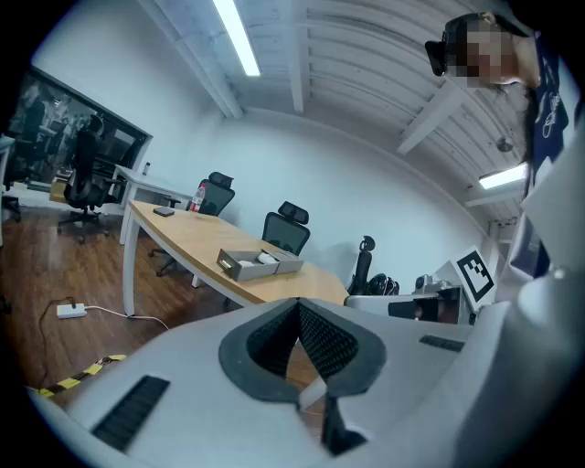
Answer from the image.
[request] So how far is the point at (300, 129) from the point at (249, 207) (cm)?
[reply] About 150.0 cm
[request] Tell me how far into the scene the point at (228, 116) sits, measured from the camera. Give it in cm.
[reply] About 200.5 cm
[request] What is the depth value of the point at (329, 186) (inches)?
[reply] About 74.1 in
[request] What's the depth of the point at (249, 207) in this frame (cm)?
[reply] About 198.1 cm
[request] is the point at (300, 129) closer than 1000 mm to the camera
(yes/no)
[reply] No
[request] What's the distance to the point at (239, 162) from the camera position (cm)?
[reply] About 199.6 cm
